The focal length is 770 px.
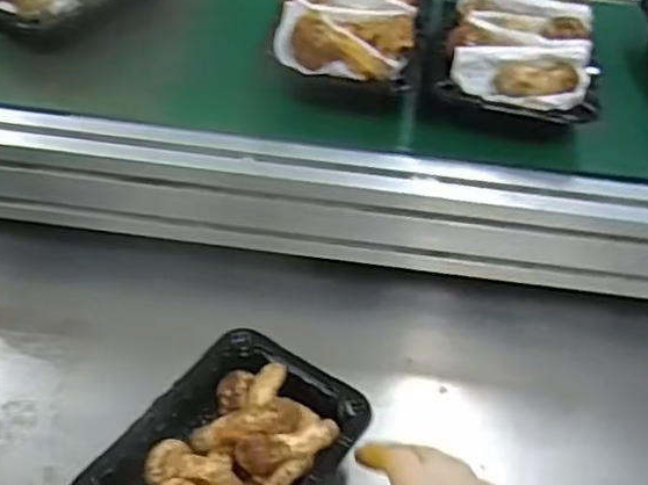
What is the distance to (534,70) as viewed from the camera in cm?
61.4

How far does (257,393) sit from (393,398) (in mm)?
223

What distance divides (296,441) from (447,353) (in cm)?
25.3

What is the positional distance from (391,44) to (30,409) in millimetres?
390

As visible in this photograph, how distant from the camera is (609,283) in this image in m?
0.66

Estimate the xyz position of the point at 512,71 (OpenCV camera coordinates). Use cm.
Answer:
(14.5, -13.1, 61.5)

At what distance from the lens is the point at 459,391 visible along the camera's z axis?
0.71 meters

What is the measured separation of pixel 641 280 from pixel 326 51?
1.051ft

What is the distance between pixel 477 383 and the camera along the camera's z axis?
708mm

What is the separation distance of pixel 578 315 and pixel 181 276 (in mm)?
355

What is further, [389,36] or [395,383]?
[395,383]

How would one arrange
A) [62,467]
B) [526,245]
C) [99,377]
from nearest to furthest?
[62,467], [99,377], [526,245]

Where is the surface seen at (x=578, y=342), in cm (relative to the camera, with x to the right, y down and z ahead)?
(22.3, 8.9, 68.6)

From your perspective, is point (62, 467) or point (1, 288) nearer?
point (62, 467)

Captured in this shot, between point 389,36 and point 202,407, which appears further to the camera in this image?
point 389,36

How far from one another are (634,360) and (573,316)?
0.06 meters

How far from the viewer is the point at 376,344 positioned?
2.350ft

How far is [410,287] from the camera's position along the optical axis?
2.354ft

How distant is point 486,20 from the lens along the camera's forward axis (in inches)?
25.39

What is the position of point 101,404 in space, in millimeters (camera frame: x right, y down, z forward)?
(-166, 121, 561)

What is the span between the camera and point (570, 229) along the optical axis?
639 millimetres

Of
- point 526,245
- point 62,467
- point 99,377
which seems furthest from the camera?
point 526,245

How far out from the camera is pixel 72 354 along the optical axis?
0.59 metres
